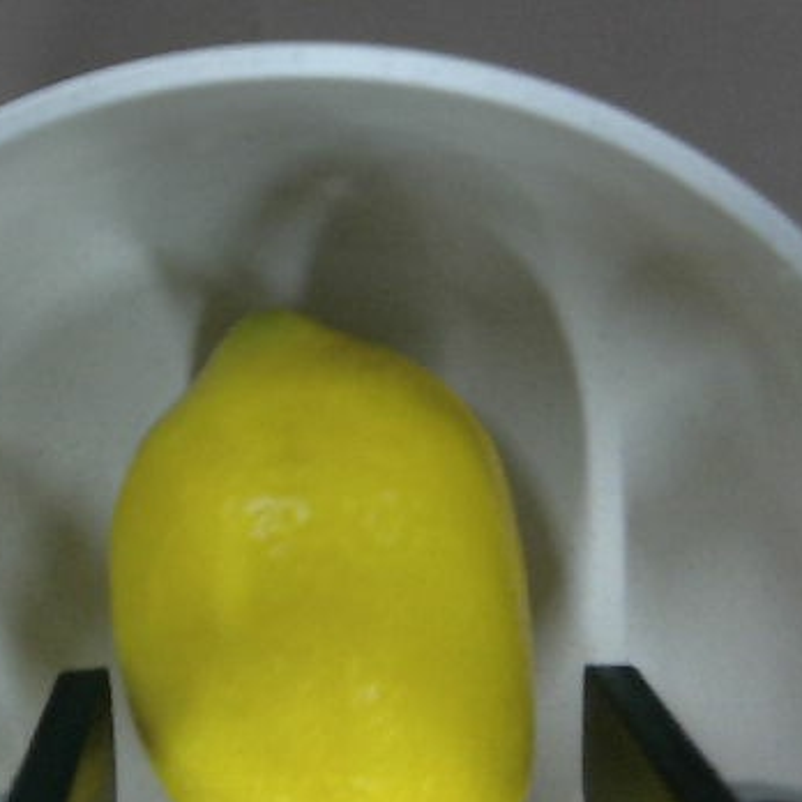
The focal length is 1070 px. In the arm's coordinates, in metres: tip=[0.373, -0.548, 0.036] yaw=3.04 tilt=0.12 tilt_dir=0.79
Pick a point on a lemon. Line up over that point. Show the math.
Lemon: pixel (319, 607)
Going straight down, the gripper lands at: (344, 715)
Gap right in the picture ≈ -0.003 m
Gap up in the picture ≈ 0.027 m
Picture right, in the arm's axes = (cos(yaw), sin(yaw)) = (cos(3.04), sin(3.04)) = (-0.995, 0.101)
Picture up, in the arm's axes = (-sin(yaw), cos(yaw)) = (-0.101, -0.995)
Move = gap right × picture right + gap up × picture up = -0.003 × (-0.995, 0.101) + 0.027 × (-0.101, -0.995) = (0.000, -0.027) m
Target = tip + move = (0.373, -0.548) + (0.000, -0.027) = (0.373, -0.575) m
Distance to move = √(0.000² + (-0.027)²) = 0.027 m
Already lined up (within 0.02 m)? 0.027 ≥ 0.02, so no
